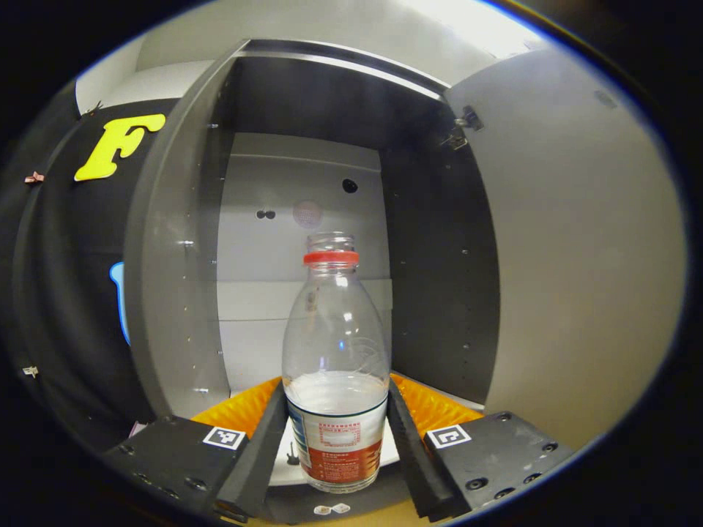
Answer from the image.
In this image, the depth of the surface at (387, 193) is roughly 0.509 m.
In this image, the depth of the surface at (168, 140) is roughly 0.099 m.
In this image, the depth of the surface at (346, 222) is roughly 0.476 m.
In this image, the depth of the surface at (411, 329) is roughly 0.435 m.
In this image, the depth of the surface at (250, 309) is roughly 0.374 m.
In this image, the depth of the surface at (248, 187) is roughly 0.402 m.
